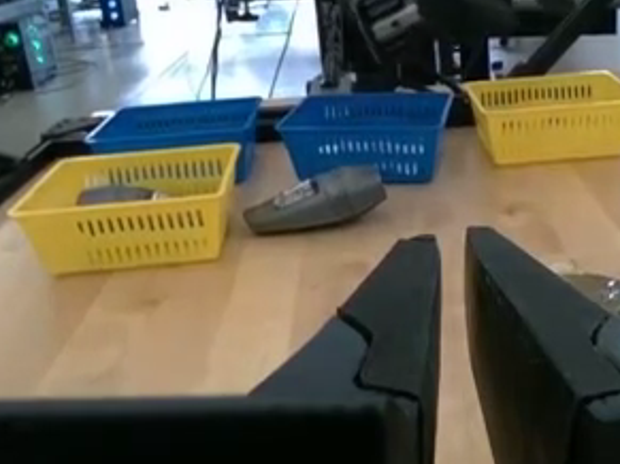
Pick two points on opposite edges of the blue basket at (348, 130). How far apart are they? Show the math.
Physical size ≈ 14.2 cm
Opposite edges: (282, 138), (439, 138)
Size in pixels = 439 - 282 = 157 px
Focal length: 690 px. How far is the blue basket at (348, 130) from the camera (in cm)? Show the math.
Depth = focal length · physical size / size in pixels = 690 · 14.2 / 157 = 62.4 cm
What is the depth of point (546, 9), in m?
0.41
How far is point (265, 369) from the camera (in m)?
0.39
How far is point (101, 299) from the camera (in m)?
0.48
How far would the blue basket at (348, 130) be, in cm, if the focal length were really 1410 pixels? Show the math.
Depth = focal length · physical size / size in pixels = 1410 · 14.2 / 157 = 127.5 cm
